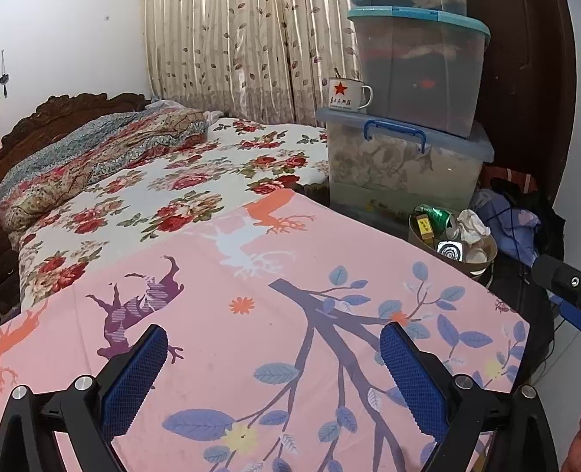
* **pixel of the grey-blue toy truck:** can't see any grey-blue toy truck
* **star-marked enamel mug pixel:** (x=348, y=94)
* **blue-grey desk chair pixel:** not in view
* **further back: the spot at (x=434, y=80) or the spot at (x=357, y=368):** the spot at (x=434, y=80)
* **pink leaf-patterned table cloth position in the image:** (x=239, y=354)
